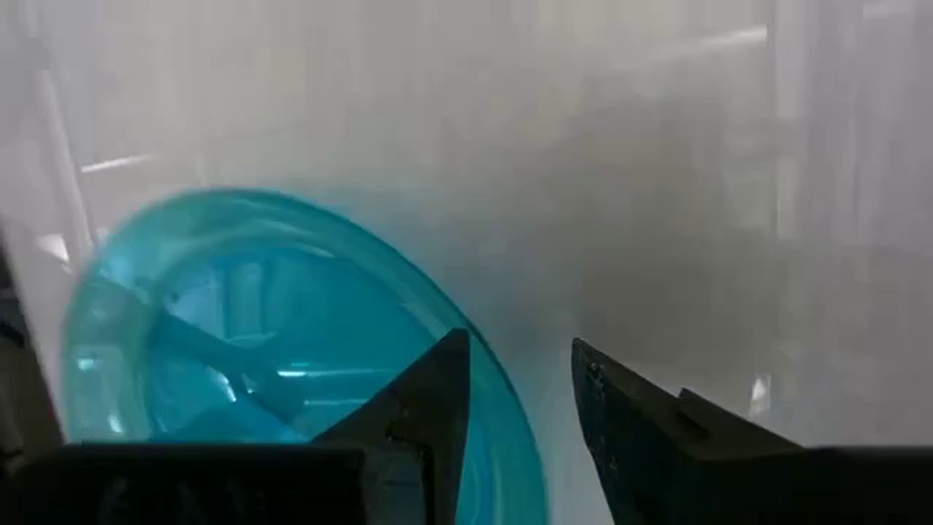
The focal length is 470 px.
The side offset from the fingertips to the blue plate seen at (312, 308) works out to 5.5 cm to the left.
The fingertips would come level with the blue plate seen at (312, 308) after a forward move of 2.6 cm.
